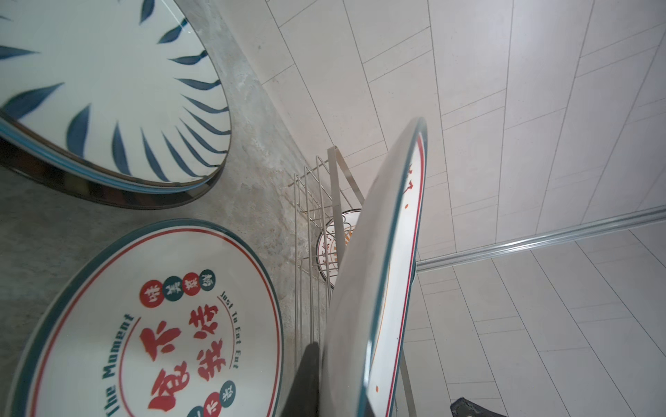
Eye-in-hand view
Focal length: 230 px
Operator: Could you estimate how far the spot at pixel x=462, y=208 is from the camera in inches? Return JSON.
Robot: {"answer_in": 29.3}
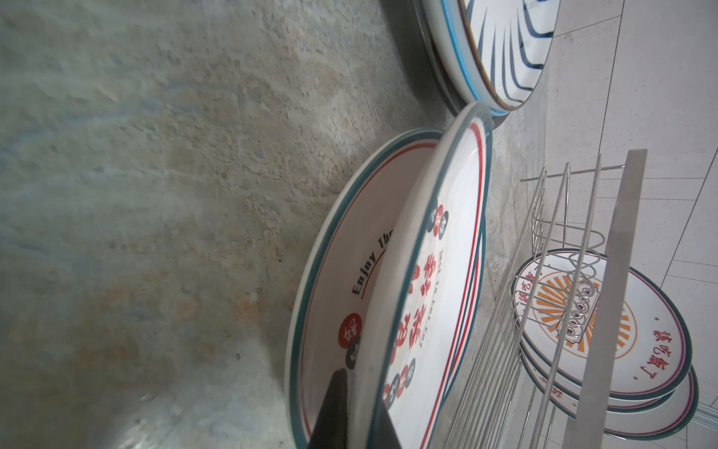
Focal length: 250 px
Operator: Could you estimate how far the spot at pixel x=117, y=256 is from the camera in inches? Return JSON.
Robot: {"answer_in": 2.8}
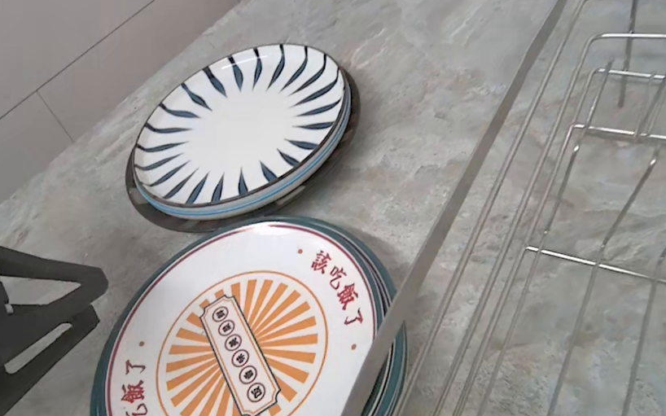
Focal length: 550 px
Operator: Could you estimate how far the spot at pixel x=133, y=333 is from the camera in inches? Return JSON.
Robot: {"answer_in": 14.3}
